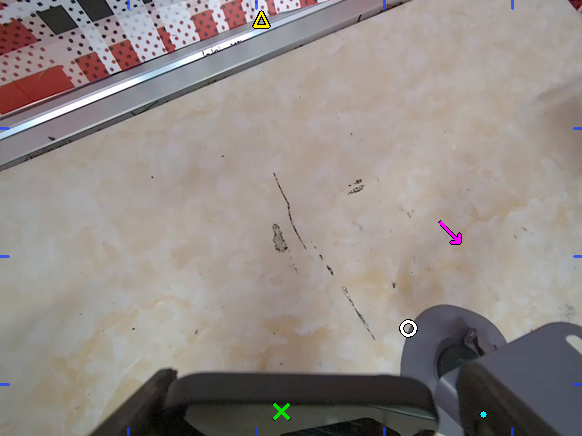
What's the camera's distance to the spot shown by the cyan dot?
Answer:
3.1 in
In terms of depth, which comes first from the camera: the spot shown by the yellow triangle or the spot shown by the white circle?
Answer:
the spot shown by the white circle
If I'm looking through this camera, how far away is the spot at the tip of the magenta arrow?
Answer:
9.9 in
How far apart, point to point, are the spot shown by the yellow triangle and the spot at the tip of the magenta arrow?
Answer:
11.0 in
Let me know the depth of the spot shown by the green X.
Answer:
3.0 in
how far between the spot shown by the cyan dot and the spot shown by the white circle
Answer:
6.6 in
